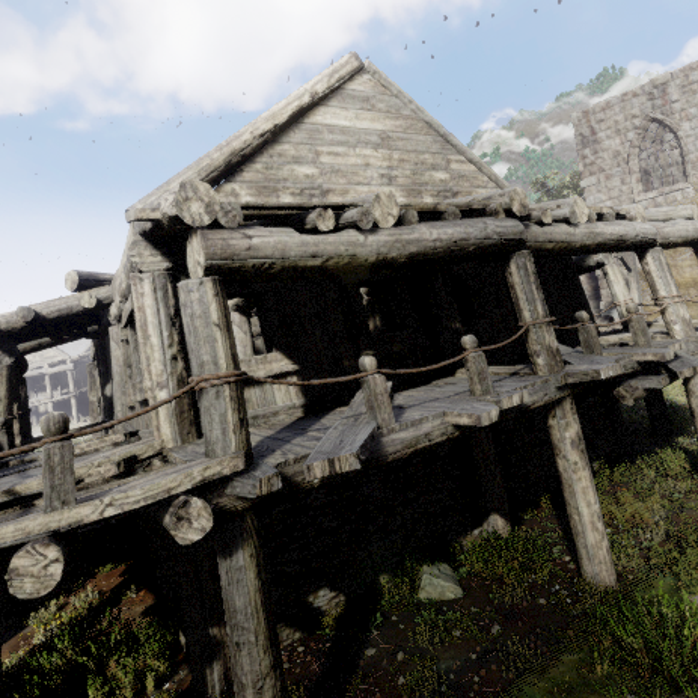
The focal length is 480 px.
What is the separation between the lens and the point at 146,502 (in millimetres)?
3721

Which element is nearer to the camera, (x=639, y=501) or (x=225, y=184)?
(x=225, y=184)

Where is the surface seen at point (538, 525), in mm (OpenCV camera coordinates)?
(3395, 3133, 8573)

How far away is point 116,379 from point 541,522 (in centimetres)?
878

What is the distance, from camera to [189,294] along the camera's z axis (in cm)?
449

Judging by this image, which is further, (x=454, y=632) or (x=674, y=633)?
(x=454, y=632)

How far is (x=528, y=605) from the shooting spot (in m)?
6.36

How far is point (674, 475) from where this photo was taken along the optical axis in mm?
9591

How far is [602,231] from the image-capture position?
8.03 m

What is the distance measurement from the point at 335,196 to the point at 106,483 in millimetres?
5615

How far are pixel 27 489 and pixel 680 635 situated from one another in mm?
6644

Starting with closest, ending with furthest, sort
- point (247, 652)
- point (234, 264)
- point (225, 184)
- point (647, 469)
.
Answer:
point (247, 652), point (234, 264), point (225, 184), point (647, 469)

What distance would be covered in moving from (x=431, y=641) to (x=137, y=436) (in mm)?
5134

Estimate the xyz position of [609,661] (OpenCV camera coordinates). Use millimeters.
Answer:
(2592, 3090, 4777)

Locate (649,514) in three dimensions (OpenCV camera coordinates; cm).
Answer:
(508, 279, 806)

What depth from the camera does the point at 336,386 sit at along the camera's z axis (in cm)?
739

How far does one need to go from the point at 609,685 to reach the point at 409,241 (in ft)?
16.3

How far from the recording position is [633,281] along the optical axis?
18540 millimetres

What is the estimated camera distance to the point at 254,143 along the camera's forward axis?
759 centimetres

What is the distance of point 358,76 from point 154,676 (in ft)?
32.2

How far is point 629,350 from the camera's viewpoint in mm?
7938

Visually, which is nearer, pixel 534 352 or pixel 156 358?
pixel 156 358

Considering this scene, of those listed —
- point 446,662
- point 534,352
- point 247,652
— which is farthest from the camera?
point 534,352
